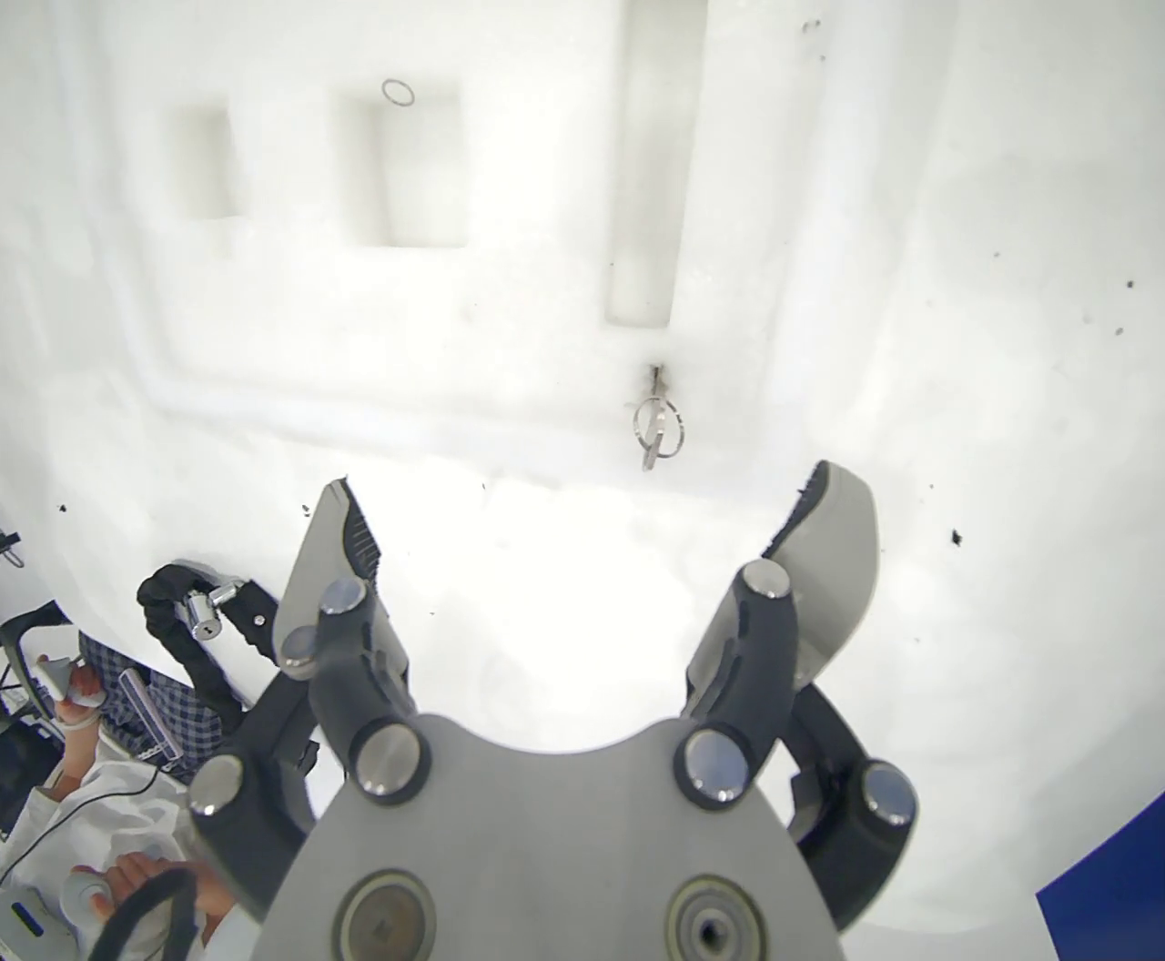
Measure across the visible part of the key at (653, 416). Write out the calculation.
Physical span ≈ 1.7 cm
Opposite edges: (632, 422), (678, 411)
Span in pixels = √((678 − 632)² + (422 − 411)²) = 47 px
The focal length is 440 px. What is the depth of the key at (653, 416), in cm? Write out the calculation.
Distance = focal length × physical span ÷ span in pixels = 440 × 1.7 ÷ 47 = 15.9 cm
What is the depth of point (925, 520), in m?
0.17
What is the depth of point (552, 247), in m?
0.14
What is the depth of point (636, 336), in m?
0.15
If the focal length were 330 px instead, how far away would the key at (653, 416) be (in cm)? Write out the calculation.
Distance = focal length × physical span ÷ span in pixels = 330 × 1.7 ÷ 47 = 11.9 cm
